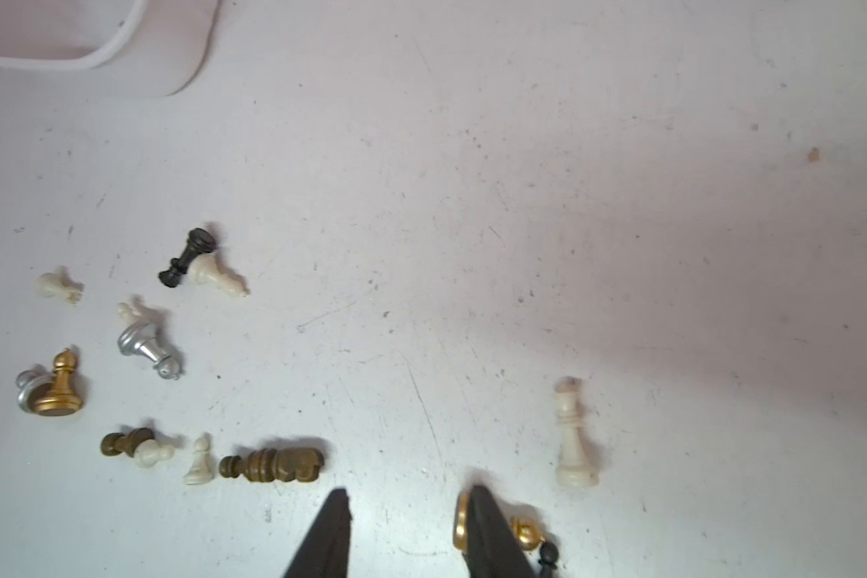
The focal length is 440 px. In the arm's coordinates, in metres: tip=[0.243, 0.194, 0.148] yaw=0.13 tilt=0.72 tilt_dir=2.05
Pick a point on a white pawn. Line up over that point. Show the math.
White pawn: pixel (574, 474)
Where the gripper would land: (492, 421)
Gap right in the picture ≈ 0.038 m
Gap up in the picture ≈ -0.018 m
Picture right, in the arm's axes = (cos(yaw), sin(yaw)) = (cos(0.13), sin(0.13)) = (0.992, 0.130)
Picture up, in the arm's axes = (-sin(yaw), cos(yaw)) = (-0.130, 0.992)
Move = gap right × picture right + gap up × picture up = 0.038 × (0.992, 0.130) + (-0.018) × (-0.130, 0.992) = (0.040, -0.013) m
Goal = tip + move = (0.243, 0.194) + (0.040, -0.013) = (0.283, 0.181) m
Length of the move = √(0.040² + (-0.013)²) = 0.042 m
Lined up before the move (within 0.02 m)? 0.042 ≥ 0.02, so no
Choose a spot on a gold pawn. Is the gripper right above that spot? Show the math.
Gold pawn: pixel (58, 402)
Where the gripper would land: (492, 421)
Gap right in the picture ≈ -0.286 m
Gap up in the picture ≈ 0.000 m
Picture right, in the arm's axes = (cos(yaw), sin(yaw)) = (cos(0.13), sin(0.13)) = (0.992, 0.130)
Picture up, in the arm's axes = (-sin(yaw), cos(yaw)) = (-0.130, 0.992)
Move = gap right × picture right + gap up × picture up = -0.286 × (0.992, 0.130) + 0.000 × (-0.130, 0.992) = (-0.284, -0.037) m
Goal = tip + move = (0.243, 0.194) + (-0.284, -0.037) = (-0.041, 0.157) m
Length of the move = √((-0.284)² + (-0.037)²) = 0.286 m
Lined up (within 0.02 m)? 0.286 ≥ 0.02, so no
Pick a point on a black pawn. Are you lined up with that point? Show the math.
Black pawn: pixel (202, 244)
Where the gripper would land: (492, 421)
Gap right in the picture ≈ -0.181 m
Gap up in the picture ≈ 0.095 m
Picture right, in the arm's axes = (cos(yaw), sin(yaw)) = (cos(0.13), sin(0.13)) = (0.992, 0.130)
Picture up, in the arm's axes = (-sin(yaw), cos(yaw)) = (-0.130, 0.992)
Move = gap right × picture right + gap up × picture up = -0.181 × (0.992, 0.130) + 0.095 × (-0.130, 0.992) = (-0.192, 0.071) m
Goal = tip + move = (0.243, 0.194) + (-0.192, 0.071) = (0.051, 0.265) m
Length of the move = √((-0.192)² + 0.071²) = 0.205 m
Lined up (within 0.02 m)? 0.205 ≥ 0.02, so no
